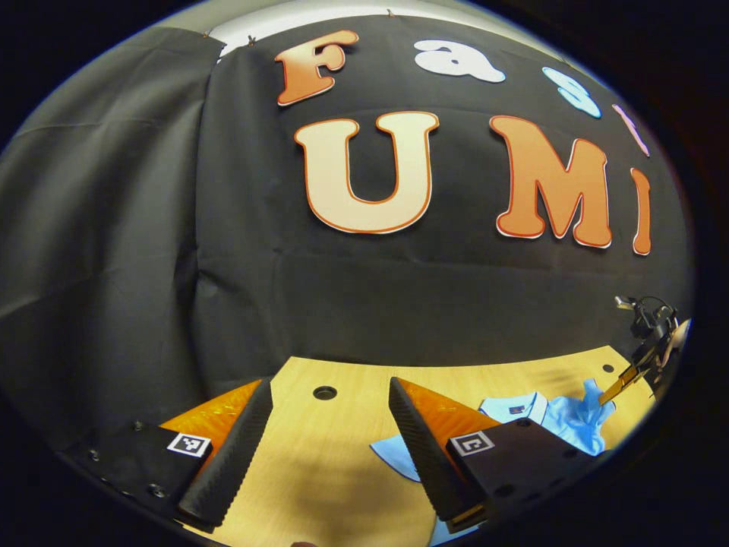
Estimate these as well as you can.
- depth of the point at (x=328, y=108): 49.2 centimetres
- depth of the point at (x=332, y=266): 58.8 centimetres
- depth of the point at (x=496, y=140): 40.3 centimetres
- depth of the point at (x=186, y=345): 44.2 centimetres
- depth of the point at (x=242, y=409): 9.5 centimetres
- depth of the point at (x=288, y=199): 57.8 centimetres
